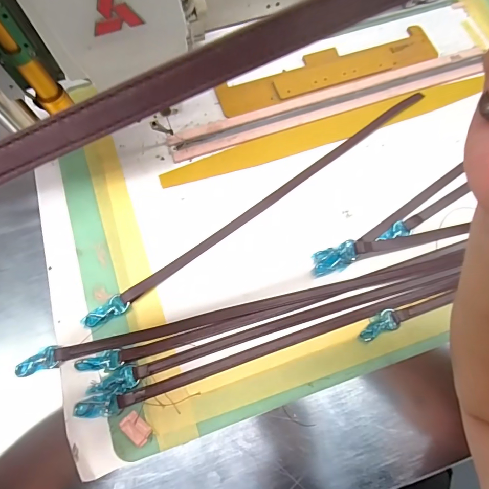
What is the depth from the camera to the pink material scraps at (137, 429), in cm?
33.3
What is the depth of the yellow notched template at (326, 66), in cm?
47.5
